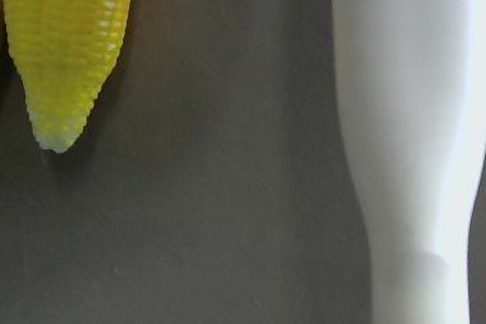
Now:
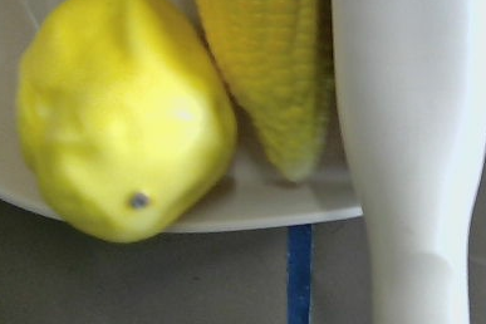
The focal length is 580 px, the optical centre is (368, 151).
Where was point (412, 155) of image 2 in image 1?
moved
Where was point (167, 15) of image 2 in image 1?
out of view
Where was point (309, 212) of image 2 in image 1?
out of view
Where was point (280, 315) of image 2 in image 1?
out of view
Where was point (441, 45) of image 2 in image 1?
moved
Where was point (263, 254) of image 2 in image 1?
out of view
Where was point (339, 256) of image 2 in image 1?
out of view
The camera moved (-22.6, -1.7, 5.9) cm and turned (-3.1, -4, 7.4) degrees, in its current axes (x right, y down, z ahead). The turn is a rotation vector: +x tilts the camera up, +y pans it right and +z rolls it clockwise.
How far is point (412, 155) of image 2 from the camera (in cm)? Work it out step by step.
Same point in image 1: it moved, so can't triangulate
Depth by eye ≈ 11.9 cm
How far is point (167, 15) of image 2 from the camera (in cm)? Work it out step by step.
Same point in image 1: out of view, so can't triangulate
Depth by eye ≈ 17.4 cm
